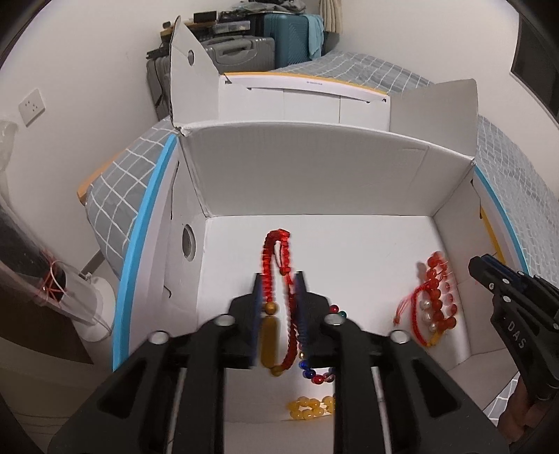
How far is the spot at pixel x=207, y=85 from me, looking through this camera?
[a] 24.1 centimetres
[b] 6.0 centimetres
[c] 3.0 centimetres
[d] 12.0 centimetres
[a]
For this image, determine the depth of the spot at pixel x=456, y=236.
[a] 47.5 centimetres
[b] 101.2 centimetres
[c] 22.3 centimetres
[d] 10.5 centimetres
[c]
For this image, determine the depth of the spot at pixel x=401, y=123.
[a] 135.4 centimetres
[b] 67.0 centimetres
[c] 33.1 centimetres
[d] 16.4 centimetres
[c]
